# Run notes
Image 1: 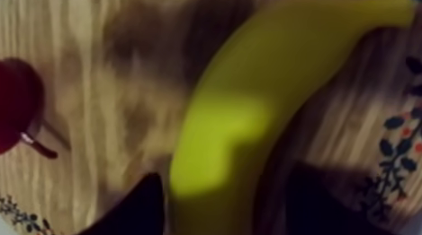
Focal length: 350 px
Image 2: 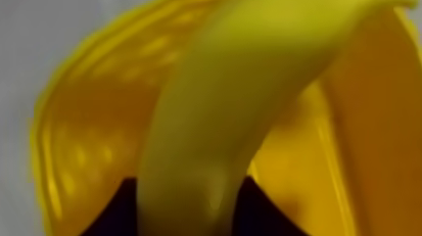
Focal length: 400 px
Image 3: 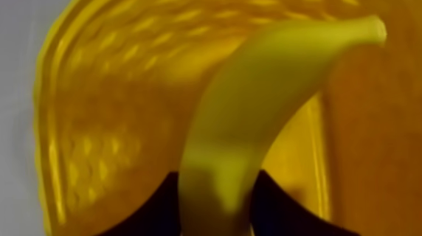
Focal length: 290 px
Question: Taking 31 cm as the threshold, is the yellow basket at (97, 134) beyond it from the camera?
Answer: No.

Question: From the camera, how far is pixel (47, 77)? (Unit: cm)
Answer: Approximately 15.0 cm.

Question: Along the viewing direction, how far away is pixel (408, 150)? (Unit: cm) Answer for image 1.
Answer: Approximately 12.5 cm.

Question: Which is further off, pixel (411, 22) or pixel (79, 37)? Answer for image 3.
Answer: Pixel (79, 37).

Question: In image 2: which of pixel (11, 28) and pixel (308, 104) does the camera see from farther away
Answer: Pixel (11, 28).

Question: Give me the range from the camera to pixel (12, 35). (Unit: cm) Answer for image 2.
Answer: Approximately 35.6 cm.

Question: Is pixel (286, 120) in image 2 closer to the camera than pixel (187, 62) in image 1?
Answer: No.

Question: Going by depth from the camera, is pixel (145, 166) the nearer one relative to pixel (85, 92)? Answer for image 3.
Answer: No.

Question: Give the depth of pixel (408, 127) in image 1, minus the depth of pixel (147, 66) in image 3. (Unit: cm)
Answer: -7.8 cm.

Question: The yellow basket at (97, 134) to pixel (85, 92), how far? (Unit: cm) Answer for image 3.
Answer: Approximately 3.1 cm.

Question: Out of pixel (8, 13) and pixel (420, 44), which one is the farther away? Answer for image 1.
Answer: Pixel (8, 13).

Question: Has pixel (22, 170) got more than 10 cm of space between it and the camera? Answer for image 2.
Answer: Yes.

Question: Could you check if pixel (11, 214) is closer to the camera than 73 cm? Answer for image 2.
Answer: Yes.

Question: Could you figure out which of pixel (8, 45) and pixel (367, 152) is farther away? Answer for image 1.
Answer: Pixel (8, 45).

